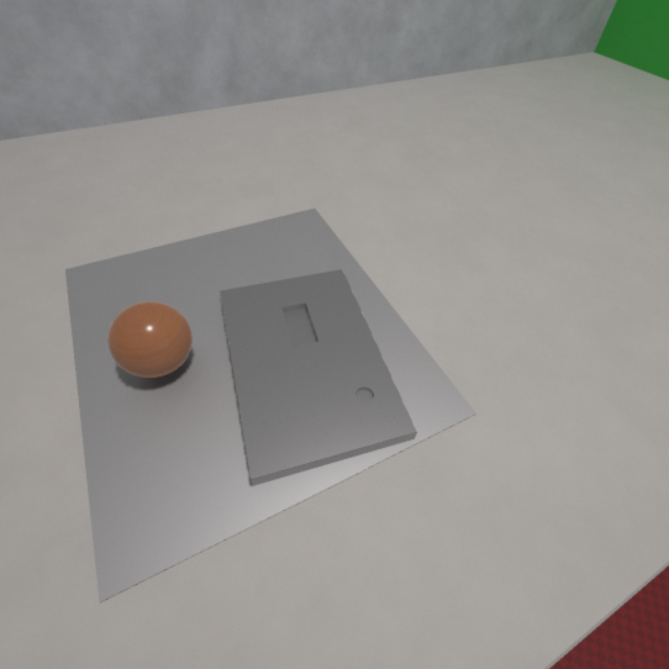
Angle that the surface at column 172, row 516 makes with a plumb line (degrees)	90
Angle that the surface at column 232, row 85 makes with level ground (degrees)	90
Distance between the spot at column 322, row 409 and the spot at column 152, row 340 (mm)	149
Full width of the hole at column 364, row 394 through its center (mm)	16
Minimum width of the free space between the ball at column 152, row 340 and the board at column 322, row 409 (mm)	32
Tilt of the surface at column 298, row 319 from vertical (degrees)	90
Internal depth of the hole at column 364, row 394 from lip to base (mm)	5
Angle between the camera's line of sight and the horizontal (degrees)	51
